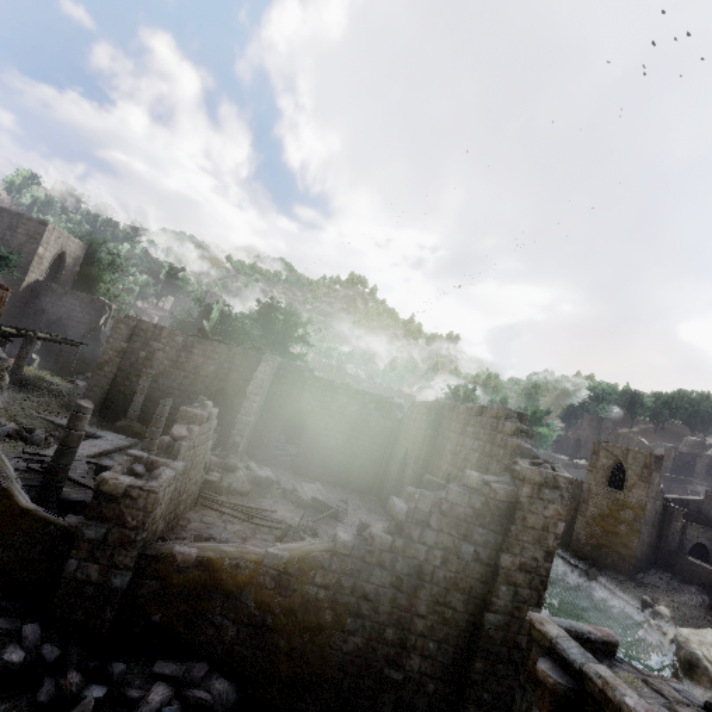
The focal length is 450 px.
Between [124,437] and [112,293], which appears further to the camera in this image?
[112,293]

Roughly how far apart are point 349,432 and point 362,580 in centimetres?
1973

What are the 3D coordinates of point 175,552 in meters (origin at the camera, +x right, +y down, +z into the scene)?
(-4.17, 4.59, 10.84)

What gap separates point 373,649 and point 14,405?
2236cm

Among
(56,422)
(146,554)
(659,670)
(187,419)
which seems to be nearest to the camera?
(146,554)

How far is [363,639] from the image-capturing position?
1111 cm

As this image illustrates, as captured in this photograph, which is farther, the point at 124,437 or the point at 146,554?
the point at 124,437

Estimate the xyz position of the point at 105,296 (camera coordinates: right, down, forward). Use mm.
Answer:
(-25123, -6039, 46365)

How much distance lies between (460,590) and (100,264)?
42377 mm

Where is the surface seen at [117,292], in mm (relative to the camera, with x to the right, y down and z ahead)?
(-24490, -6596, 47256)

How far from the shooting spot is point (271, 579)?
36.3 ft

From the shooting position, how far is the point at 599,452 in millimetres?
45226

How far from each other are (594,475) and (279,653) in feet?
142

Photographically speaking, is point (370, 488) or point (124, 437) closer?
point (124, 437)

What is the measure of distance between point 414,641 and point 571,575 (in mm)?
36250

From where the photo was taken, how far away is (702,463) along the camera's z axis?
233ft

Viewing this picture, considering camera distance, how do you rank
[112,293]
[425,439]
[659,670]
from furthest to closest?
[112,293]
[659,670]
[425,439]

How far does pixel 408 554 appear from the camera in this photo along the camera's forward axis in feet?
37.2

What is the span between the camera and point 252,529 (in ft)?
56.9

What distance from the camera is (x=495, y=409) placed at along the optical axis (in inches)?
581

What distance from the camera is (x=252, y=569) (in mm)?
11057

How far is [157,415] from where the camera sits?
20.5 meters

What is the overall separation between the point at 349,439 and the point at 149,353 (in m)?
14.4
